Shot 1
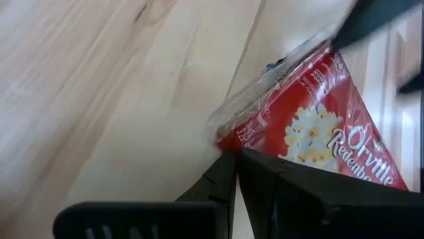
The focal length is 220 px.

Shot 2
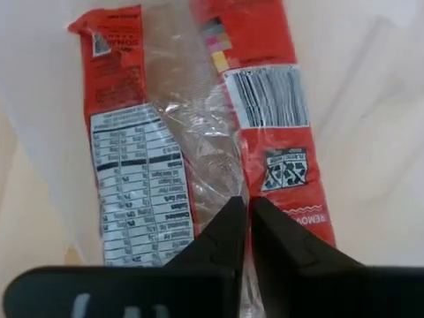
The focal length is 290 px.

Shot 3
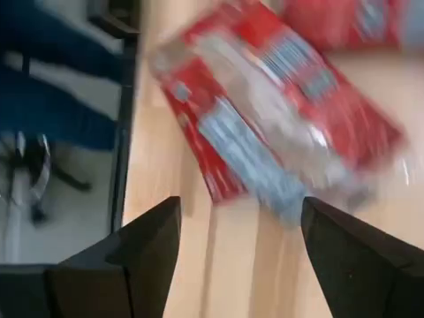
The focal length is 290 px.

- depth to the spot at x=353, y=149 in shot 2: 18 cm
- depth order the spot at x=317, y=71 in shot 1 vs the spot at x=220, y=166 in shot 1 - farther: The spot at x=317, y=71 in shot 1
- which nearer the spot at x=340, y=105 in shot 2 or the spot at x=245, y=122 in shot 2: The spot at x=245, y=122 in shot 2
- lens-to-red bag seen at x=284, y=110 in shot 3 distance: 25 cm
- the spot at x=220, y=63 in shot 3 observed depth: 28 cm
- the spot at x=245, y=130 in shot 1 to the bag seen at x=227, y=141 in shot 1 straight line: 1 cm
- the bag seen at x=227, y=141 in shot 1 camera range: 10 cm
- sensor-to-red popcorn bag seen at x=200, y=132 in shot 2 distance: 11 cm
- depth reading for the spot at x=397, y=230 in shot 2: 20 cm
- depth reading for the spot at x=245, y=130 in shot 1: 10 cm
